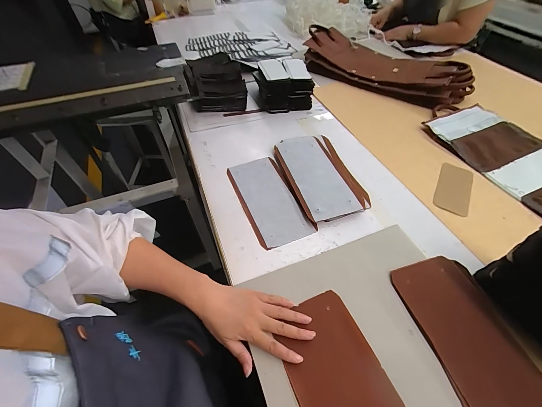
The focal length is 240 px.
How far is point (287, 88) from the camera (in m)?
0.76
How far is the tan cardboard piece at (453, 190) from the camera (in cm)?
58.8
